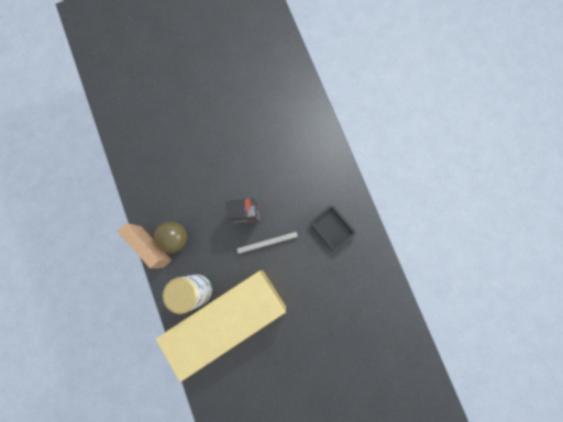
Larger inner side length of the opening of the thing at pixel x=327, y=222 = 7.2 cm
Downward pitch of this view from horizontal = 82 degrees
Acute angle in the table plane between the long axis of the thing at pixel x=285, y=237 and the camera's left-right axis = 16 degrees
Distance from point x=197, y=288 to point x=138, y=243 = 16.2 cm
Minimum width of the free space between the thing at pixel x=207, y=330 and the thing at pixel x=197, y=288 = 0.9 cm
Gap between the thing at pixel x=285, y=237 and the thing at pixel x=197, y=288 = 8.9 cm
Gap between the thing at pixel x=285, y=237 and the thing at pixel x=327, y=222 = 3.6 cm
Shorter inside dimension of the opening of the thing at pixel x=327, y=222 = 5.2 cm
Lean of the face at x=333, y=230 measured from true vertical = 90 degrees
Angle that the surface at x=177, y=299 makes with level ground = 0 degrees
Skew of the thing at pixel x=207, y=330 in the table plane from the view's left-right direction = 33 degrees
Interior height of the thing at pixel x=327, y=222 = 1.9 cm
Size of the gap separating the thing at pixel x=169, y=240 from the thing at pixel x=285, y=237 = 11.0 cm
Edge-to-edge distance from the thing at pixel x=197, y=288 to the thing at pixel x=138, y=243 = 5.4 cm
